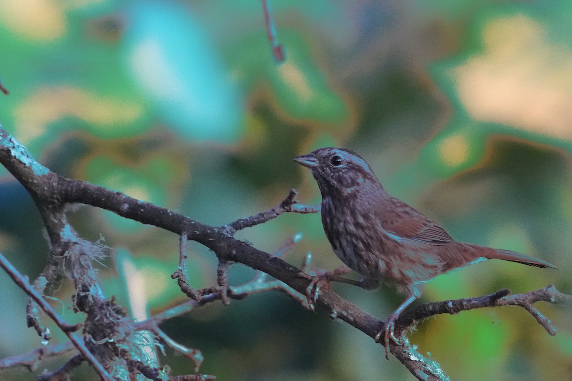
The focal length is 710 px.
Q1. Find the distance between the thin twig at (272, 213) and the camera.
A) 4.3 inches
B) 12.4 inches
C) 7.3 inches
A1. B)

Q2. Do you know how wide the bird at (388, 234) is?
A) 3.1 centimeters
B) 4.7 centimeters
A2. B)

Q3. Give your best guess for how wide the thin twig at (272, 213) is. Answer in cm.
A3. 0.4 centimeters.

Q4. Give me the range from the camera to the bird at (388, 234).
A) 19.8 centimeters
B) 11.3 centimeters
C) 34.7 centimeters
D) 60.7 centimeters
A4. C)

